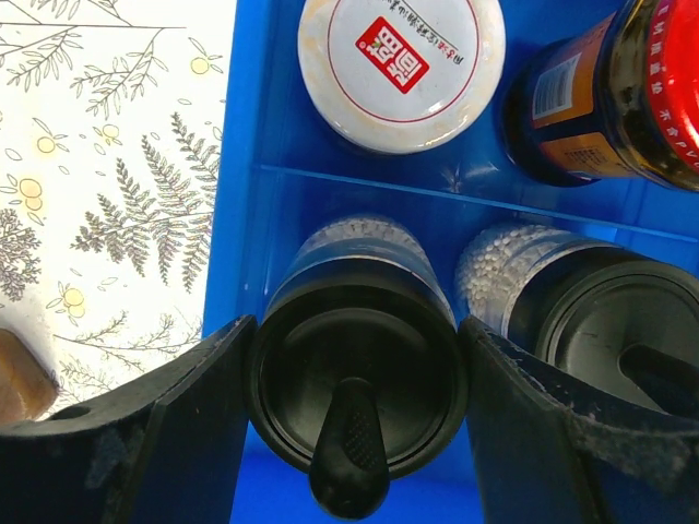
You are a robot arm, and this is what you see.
**Estimate depth: the point at (601, 151). In m, please.**
approx. 0.151 m

**Depth to the point at (60, 226), please. In m, please.**
approx. 0.247 m

**Is the distance from the camera to the point at (101, 199) greater than the distance to the point at (346, 354)? Answer yes or no.**
yes

**Along the viewing direction, how far away is the point at (635, 83)? In m, please.**
approx. 0.115 m

**I want to know how far the point at (446, 139) is from the camera. In m, please.**
approx. 0.142 m

